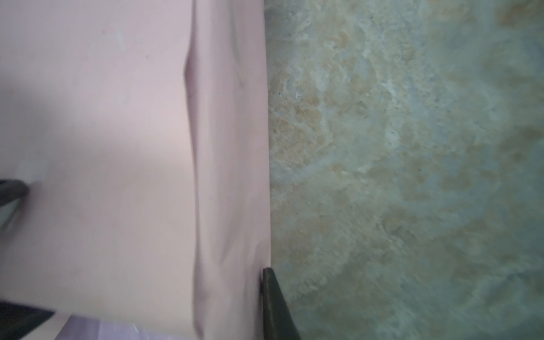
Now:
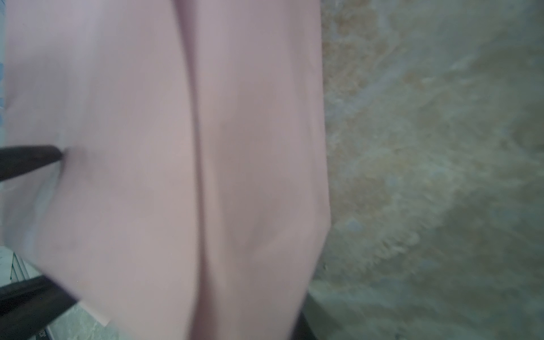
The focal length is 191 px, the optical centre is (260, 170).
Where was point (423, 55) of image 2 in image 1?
[344, 155]
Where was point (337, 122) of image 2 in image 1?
[285, 185]
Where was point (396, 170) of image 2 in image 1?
[319, 230]
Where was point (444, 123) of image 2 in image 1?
[350, 204]
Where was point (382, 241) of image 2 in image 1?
[304, 281]
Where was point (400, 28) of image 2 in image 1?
[333, 131]
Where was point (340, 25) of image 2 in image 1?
[297, 113]
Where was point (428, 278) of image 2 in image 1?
[328, 310]
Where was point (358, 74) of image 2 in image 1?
[304, 153]
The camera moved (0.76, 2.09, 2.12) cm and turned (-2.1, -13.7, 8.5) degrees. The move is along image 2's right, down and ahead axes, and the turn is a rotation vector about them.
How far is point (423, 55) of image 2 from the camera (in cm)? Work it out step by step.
Same point in image 1: (344, 155)
Lens distortion: small, but non-square pixels can throw off triangulation
Depth by eye ≈ 7.4 cm
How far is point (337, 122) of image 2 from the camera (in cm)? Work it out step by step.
Same point in image 1: (285, 185)
Lens distortion: small
With the camera's turn undone = (285, 185) rotated by (2.1, 13.7, -8.5) degrees = (335, 171)
Shift in y = 171 - 122 = 49 px
Pixels from centre = 171 - 170 = 1 px
Depth = (focal length × move down - pixels from centre × move ahead) / shift = (191 × 2.09 - 1 × 2.12) / 49 = (399.19 - 2.12) / 49 = 397.07 / 49 = 8.1 cm
